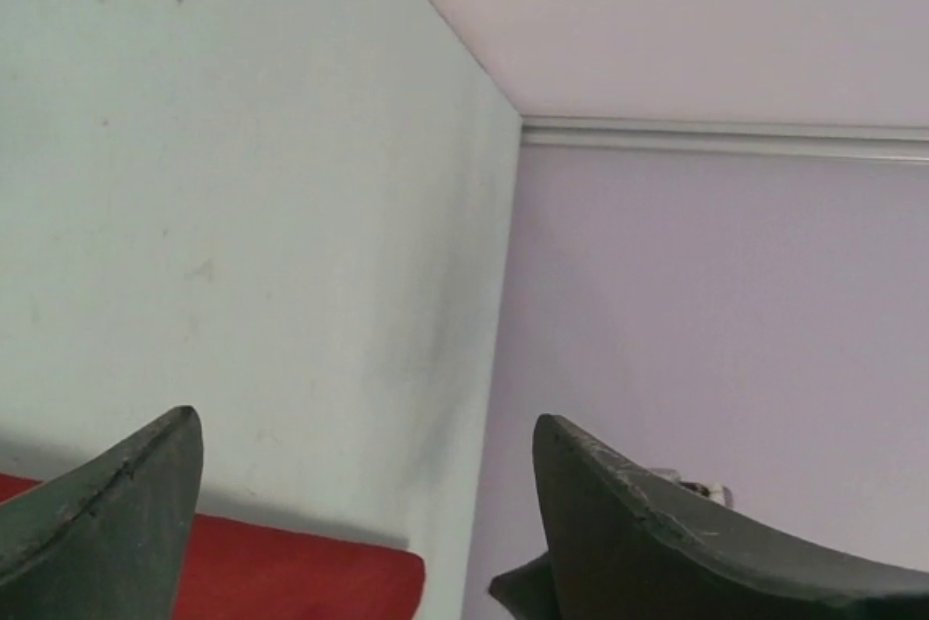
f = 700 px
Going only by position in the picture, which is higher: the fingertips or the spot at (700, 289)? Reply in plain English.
In the picture, the spot at (700, 289) appears higher than the fingertips.
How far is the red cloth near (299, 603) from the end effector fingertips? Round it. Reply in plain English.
The gap from the gripper tips to the red cloth near (299, 603) is around 10 inches.
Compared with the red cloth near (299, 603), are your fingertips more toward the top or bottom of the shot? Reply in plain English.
The fingertips are nearer the top of the shot than the red cloth near (299, 603).
